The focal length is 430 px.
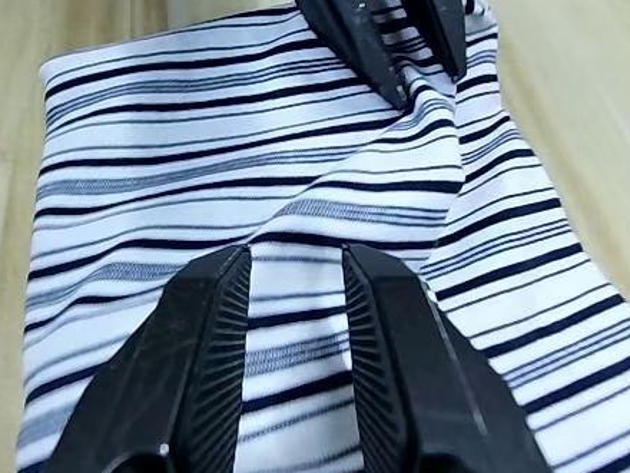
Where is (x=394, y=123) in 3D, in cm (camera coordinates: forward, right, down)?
(15.3, 2.8, -4.0)

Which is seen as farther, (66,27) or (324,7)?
(66,27)

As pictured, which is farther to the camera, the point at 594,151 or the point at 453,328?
the point at 594,151

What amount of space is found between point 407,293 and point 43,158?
5.54 inches

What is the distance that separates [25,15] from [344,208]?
0.172 meters

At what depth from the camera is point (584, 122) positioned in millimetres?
169

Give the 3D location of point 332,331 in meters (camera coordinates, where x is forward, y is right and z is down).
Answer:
(0.123, 0.005, 0.027)

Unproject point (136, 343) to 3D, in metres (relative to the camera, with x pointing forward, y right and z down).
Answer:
(0.065, -0.027, 0.016)

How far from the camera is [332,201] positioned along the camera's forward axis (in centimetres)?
13.5

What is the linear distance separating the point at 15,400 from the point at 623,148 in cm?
21.7

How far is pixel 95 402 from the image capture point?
0.058 metres

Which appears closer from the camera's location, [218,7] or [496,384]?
[496,384]

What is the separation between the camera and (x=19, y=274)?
0.133 meters

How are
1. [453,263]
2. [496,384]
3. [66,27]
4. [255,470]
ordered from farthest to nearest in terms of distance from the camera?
1. [66,27]
2. [453,263]
3. [255,470]
4. [496,384]

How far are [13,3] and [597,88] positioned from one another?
0.836ft

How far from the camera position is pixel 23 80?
169 mm

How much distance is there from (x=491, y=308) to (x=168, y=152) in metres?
0.118

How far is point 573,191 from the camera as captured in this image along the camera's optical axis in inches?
6.07

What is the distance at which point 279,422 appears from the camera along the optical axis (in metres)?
0.112

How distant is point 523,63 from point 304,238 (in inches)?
4.95

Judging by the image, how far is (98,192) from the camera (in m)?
0.144

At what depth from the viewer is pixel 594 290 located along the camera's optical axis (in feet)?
0.443

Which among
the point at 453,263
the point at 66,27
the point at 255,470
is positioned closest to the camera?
the point at 255,470
